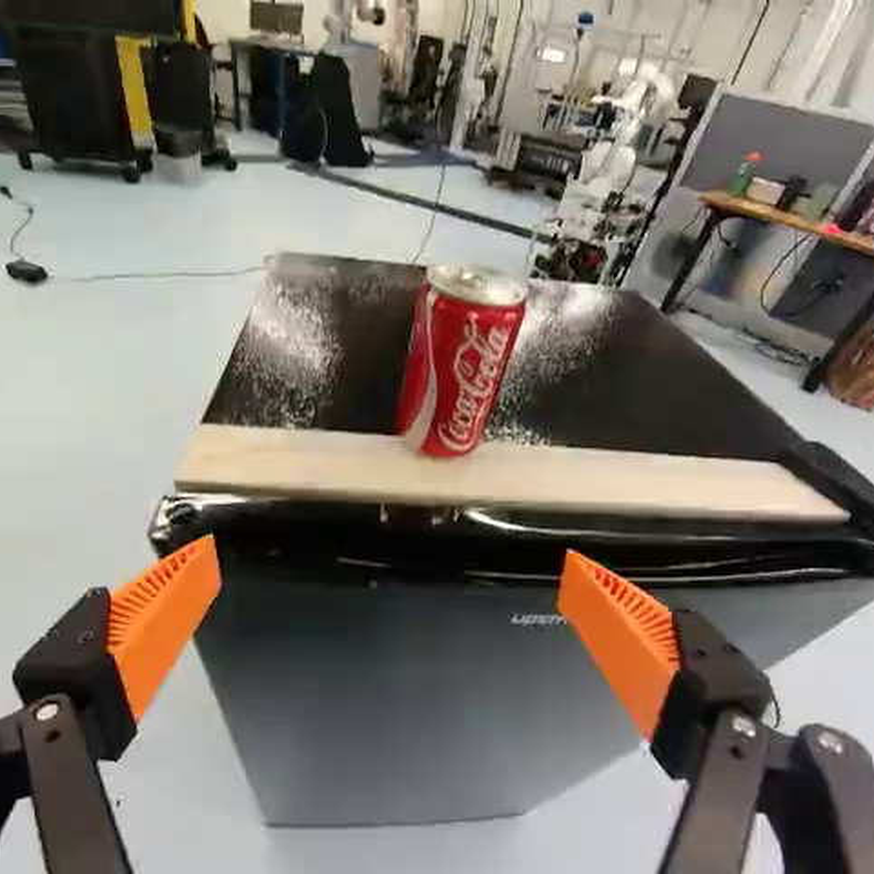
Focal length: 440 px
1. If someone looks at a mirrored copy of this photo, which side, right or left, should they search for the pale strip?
left
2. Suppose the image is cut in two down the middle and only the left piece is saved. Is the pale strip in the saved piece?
no
